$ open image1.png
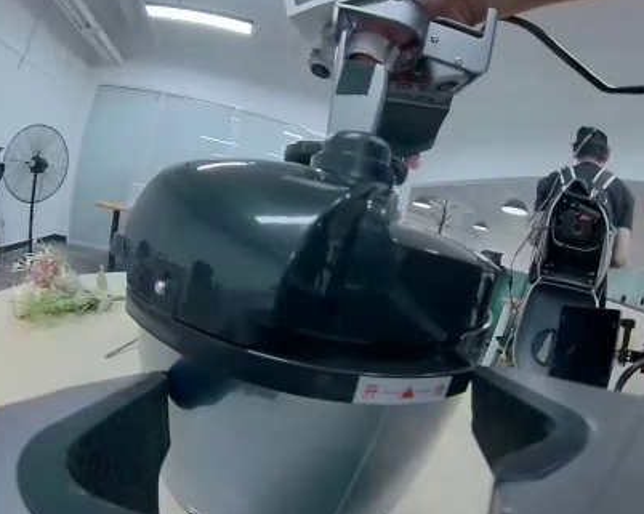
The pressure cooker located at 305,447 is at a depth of 7.4 centimetres.
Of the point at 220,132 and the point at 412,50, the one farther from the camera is the point at 220,132.
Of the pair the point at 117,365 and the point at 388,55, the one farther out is the point at 117,365.
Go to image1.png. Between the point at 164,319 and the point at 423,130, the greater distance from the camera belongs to the point at 423,130.
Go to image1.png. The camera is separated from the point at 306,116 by 378.6 centimetres.
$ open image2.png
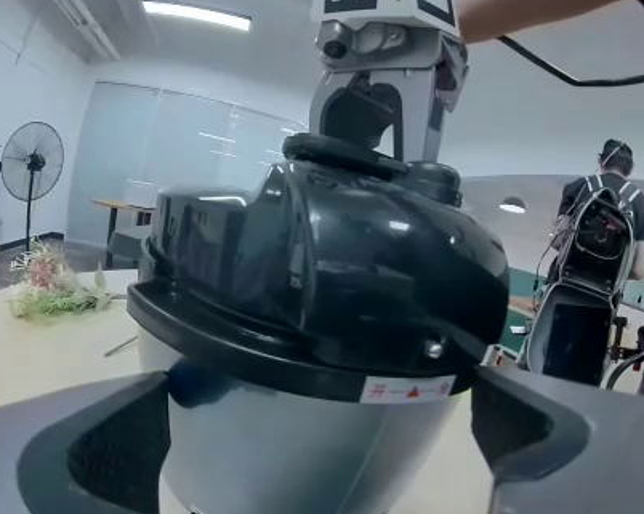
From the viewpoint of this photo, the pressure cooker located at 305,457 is 7.6 centimetres away.
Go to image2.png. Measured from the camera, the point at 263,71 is 335.4 centimetres away.
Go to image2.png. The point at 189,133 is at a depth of 323.0 centimetres.
